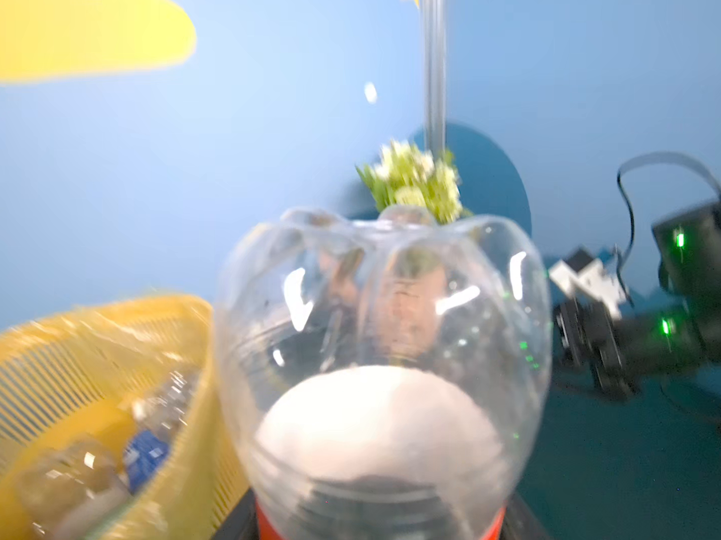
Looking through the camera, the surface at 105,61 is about 16 inches away.
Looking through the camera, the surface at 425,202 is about 22 inches away.
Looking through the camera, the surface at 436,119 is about 30 inches away.
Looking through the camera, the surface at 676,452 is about 17 inches away.
